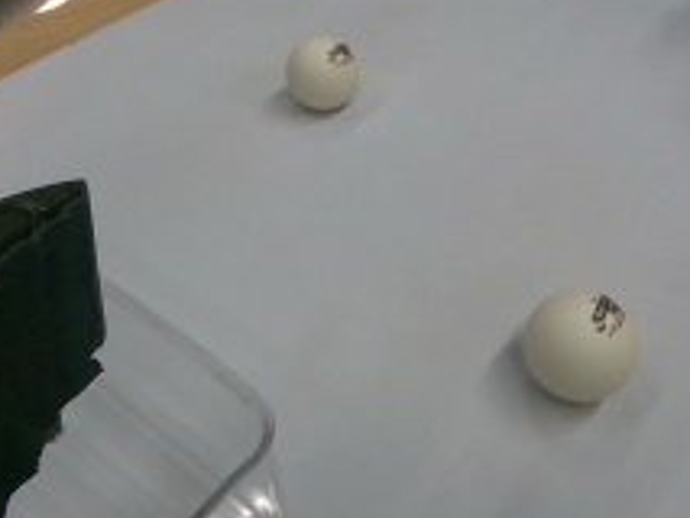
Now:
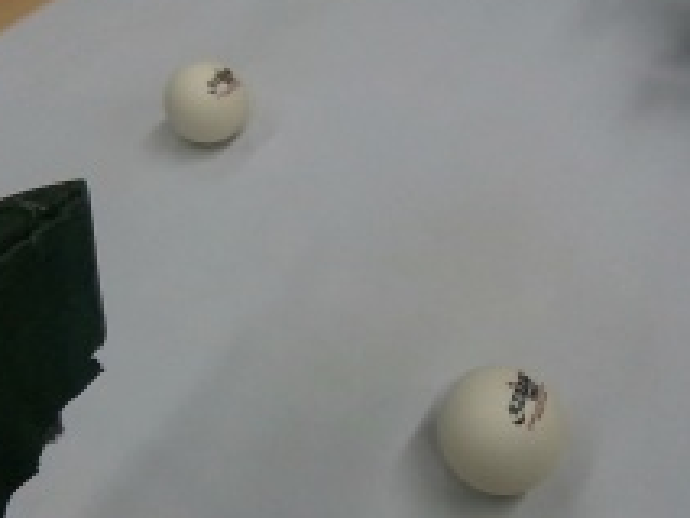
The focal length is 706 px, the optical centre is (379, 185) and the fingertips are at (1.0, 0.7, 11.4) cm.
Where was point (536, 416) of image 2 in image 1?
[616, 326]
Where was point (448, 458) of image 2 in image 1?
[532, 368]
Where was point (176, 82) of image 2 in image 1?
[299, 52]
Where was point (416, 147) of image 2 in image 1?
[508, 126]
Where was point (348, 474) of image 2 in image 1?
[439, 378]
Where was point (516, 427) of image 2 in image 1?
[598, 334]
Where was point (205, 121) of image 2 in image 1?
[323, 87]
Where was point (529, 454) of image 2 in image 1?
[608, 359]
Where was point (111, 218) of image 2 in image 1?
[232, 164]
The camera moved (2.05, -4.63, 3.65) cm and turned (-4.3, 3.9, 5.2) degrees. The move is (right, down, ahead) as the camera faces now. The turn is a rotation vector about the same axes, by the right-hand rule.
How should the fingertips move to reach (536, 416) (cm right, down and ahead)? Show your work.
In image 1: (616, 326)
Lens distortion: small
Corrected for the turn = (616, 326) rotated by (4.3, -3.9, -5.2) degrees = (570, 250)
Parallax in y = 250 - 416 = -166 px
Pixels from centre = 250 - 185 = 65 px
Depth = (focal length × move down - pixels from centre × move ahead) / parallax = (706 × (-4.63) - 65 × 3.65) / (-166) = (-3268.78 - 237.25) / (-166) = -3506.03 / (-166) = 21.1 cm
Right of the camera = (x - centre x) × depth / focal length = (536 - 379) × 21.1 / 706 = 4.7 cm
Down from the camera = (y - centre y) × depth / focal length = (416 - 185) × 21.1 / 706 = 6.9 cm
From the fingertips = (right, down, depth) - fingertips = (4.7, 6.9, 21.1) - (1.0, 0.7, 11.4) = (3.7, 6.2, 9.7) cm
Between the fingers? no
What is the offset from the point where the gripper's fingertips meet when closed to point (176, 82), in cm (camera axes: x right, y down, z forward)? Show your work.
In image 1: (299, 52)
Lens distortion: small
Corrected for the turn = (299, 52) rotated by (4.3, -3.9, -5.2) degrees = (234, 5)
Parallax in y = 5 - 82 = -77 px
Pixels from centre = 5 - 185 = -180 px
Depth = (focal length × move down - pixels from centre × move ahead) / parallax = (706 × (-4.63) - (-180) × 3.65) / (-77) = (-3268.78 - (-657)) / (-77) = -2611.78 / (-77) = 33.9 cm
Right of the camera = (x - centre x) × depth / focal length = (176 - 379) × 33.9 / 706 = -9.7 cm
Down from the camera = (y - centre y) × depth / focal length = (82 - 185) × 33.9 / 706 = -4.9 cm
From the fingertips = (right, down, depth) - fingertips = (-9.7, -4.9, 33.9) - (1.0, 0.7, 11.4) = (-10.7, -5.6, 22.5) cm
Between the fingers? no
